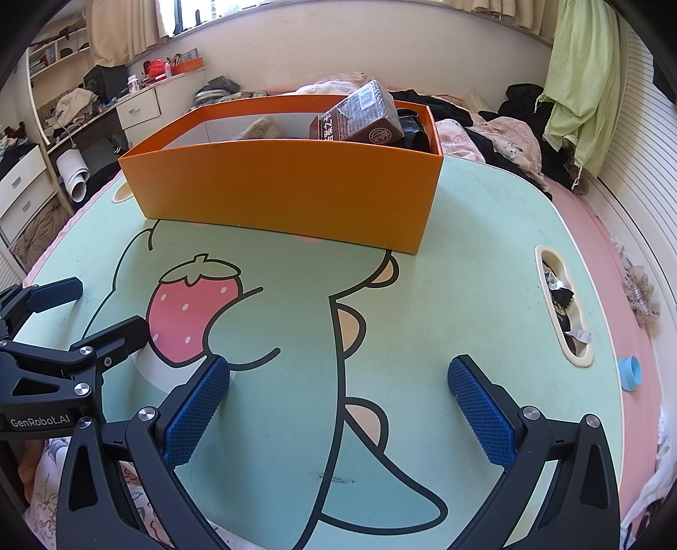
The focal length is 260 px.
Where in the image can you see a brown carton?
(359,114)

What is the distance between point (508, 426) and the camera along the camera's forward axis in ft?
0.19

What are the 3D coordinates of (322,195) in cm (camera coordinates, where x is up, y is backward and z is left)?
(5.1, -14.3, 0.9)

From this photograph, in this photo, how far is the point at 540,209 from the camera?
208 mm

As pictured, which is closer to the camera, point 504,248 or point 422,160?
point 422,160

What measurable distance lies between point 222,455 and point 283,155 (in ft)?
0.50

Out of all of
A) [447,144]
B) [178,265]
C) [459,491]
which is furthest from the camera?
[447,144]

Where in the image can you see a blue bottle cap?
(630,372)

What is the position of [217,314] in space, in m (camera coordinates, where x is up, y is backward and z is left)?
(-0.017, -0.137, 0.068)

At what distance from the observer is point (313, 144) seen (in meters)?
0.12

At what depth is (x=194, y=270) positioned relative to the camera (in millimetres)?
158

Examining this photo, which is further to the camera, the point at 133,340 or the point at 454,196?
the point at 454,196

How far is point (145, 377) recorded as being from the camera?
4.35 inches

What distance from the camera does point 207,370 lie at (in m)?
0.09

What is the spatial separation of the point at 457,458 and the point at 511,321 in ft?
0.28

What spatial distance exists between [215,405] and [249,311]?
0.06 m

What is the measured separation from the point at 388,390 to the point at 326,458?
4.2cm

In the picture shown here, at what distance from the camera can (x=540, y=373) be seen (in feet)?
0.36

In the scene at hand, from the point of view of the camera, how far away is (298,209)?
157 mm

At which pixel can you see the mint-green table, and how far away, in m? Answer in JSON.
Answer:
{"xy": [465, 296], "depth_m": 0.143}

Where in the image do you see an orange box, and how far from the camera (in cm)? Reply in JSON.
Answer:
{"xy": [287, 195], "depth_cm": 14.9}
